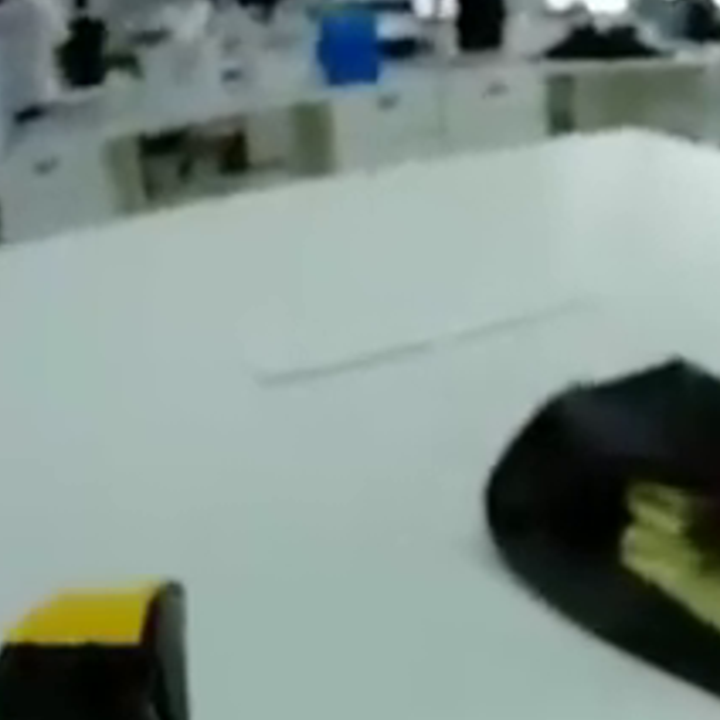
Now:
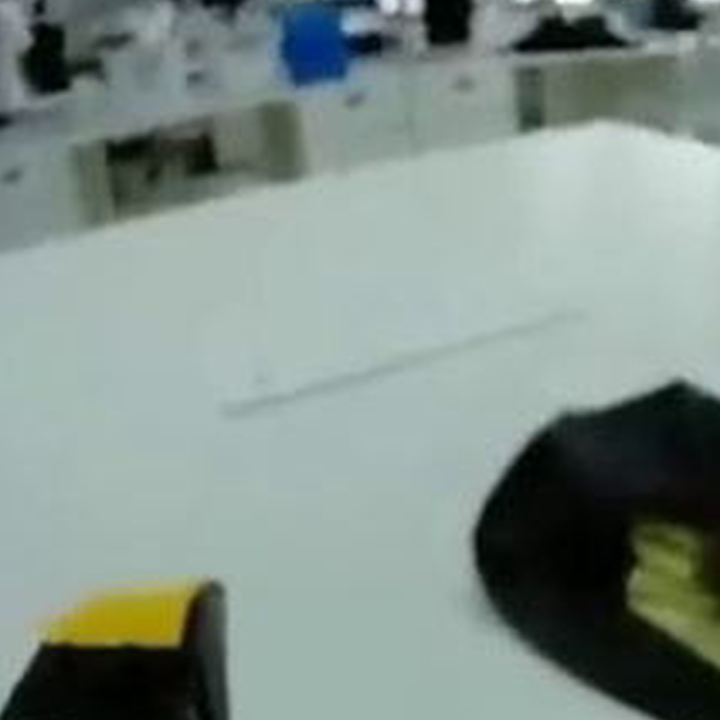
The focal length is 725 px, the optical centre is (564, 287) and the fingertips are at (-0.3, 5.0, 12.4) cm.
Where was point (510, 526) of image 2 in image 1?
[521, 485]
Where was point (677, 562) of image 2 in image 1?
[667, 519]
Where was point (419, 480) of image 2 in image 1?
[431, 451]
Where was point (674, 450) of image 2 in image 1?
[669, 419]
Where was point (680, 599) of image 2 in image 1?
[670, 554]
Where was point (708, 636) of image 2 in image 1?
[693, 588]
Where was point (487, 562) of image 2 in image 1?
[497, 517]
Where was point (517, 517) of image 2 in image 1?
[527, 478]
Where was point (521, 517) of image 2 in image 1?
[531, 478]
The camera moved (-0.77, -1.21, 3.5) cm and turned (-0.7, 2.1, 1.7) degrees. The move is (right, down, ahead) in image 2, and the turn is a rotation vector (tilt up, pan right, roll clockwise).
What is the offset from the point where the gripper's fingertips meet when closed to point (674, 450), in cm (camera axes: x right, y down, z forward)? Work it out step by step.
Match in image 1: (669, 419)
Lens distortion: small
Without the rotation = (669, 419) rotated by (0.7, -2.1, -1.7) degrees = (646, 407)
Parallax in y = 407 - 450 = -43 px
Pixels from centre = 407 - 287 = 120 px
Depth = (focal length * move down - pixels from centre * move ahead) / parallax = (725 * (-1.21) - 120 * 3.5) / (-43) = (-877.25 - 420) / (-43) = -1297.25 / (-43) = 30.2 cm
Right of the camera ~ 4.7 cm
Down from the camera ~ 7.0 cm
Offset = (right, down, depth) - fingertips = (4.7, 7.0, 30.2) - (-0.3, 5.0, 12.4) = (5.0, 2.0, 17.8) cm
Between the fingers? no
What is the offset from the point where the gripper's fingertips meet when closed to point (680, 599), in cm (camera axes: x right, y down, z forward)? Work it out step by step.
Match in image 1: (670, 554)
Lens distortion: too large to triangulate
Depth by eye ~ 27.0 cm
Right of the camera ~ 4.7 cm
Down from the camera ~ 12.6 cm
Offset = (right, down, depth) - fingertips = (4.7, 12.6, 27.0) - (-0.3, 5.0, 12.4) = (5.0, 7.6, 14.6) cm
Between the fingers? no
